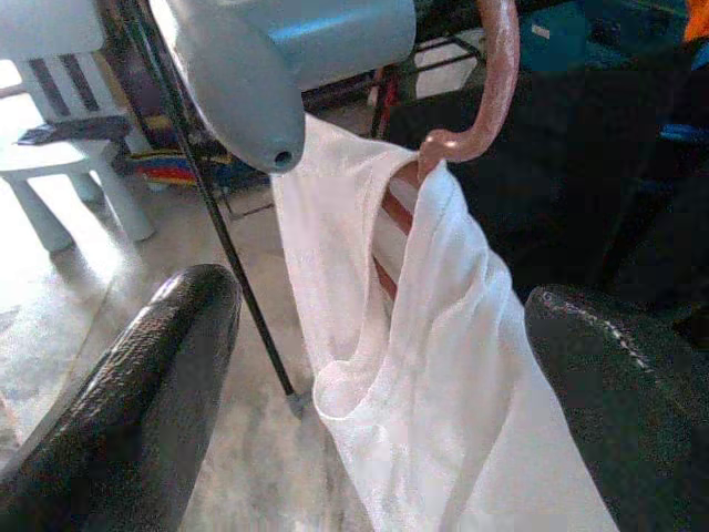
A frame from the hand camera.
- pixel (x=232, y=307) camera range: 4 inches
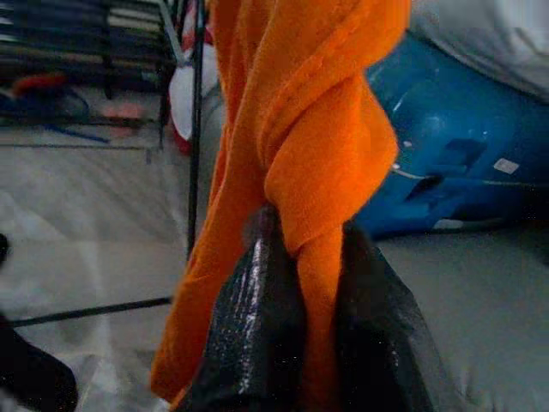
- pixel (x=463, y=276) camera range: 14 inches
